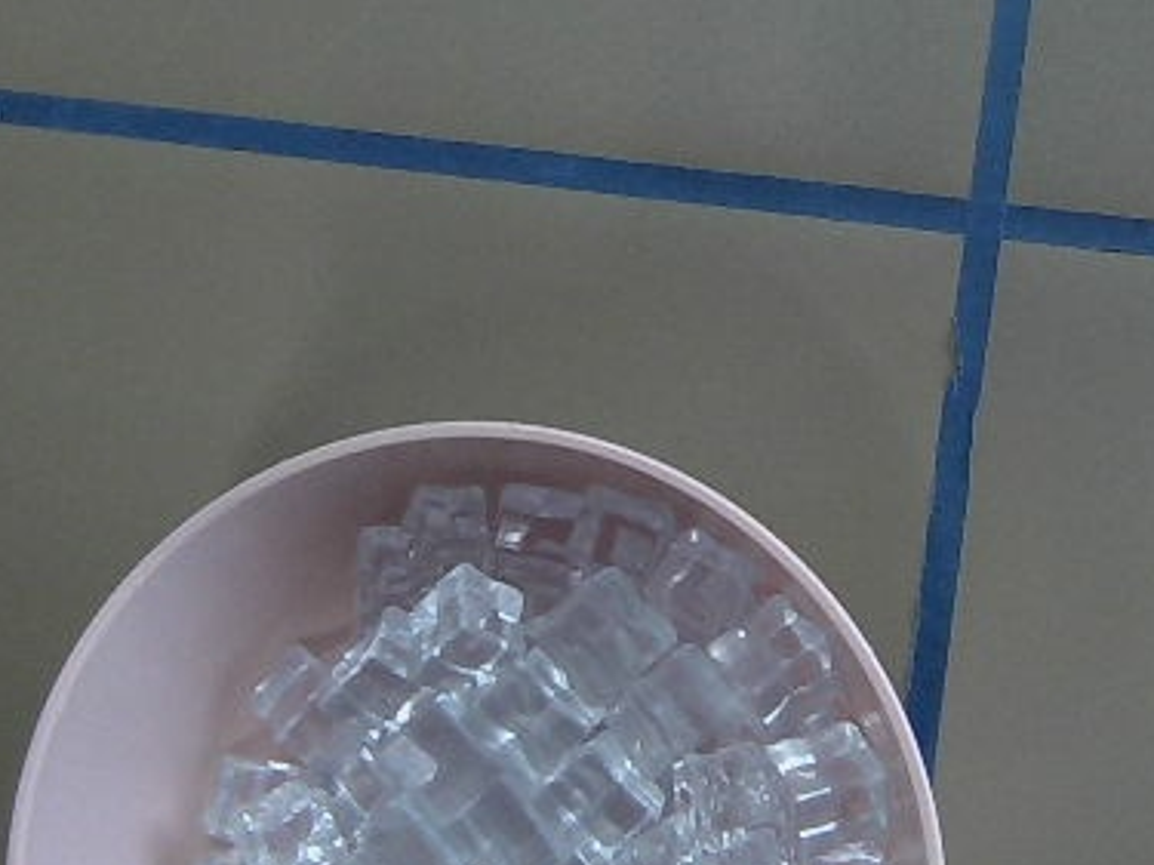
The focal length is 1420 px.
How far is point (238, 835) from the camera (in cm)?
34.8
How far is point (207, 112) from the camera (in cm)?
41.3
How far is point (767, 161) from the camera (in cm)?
40.1
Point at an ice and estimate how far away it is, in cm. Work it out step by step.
Location: (604, 635)
Endpoints: (567, 594), (635, 673)
Apparent size = sqrt((635 - 567)^2 + (673 - 594)^2) = 104 px
True size: about 2.5 cm
Depth = focal length * true size / apparent size = 1420 * 2.5 / 104 = 34.1 cm
